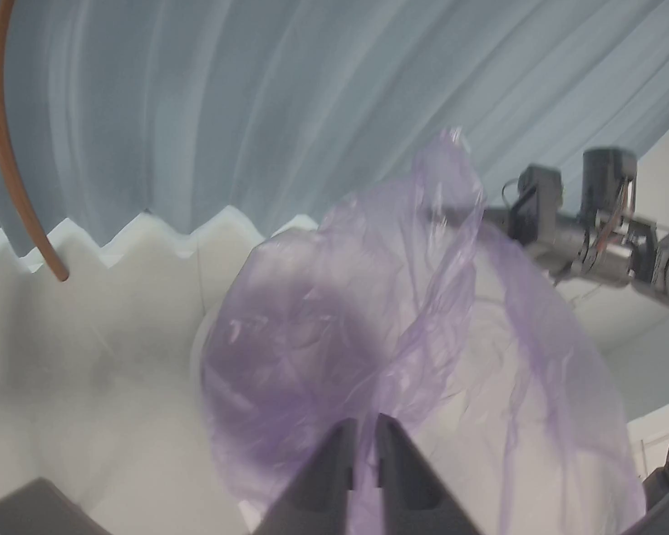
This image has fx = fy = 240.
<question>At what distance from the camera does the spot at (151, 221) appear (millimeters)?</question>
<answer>477</answer>
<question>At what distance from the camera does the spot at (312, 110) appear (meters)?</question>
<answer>0.373</answer>
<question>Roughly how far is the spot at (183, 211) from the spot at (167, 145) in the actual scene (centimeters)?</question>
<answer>13.2</answer>
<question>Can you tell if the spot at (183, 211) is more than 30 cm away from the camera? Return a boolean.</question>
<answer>true</answer>
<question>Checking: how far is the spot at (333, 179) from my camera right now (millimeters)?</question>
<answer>562</answer>
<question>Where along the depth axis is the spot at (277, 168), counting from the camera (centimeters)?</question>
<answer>46.7</answer>
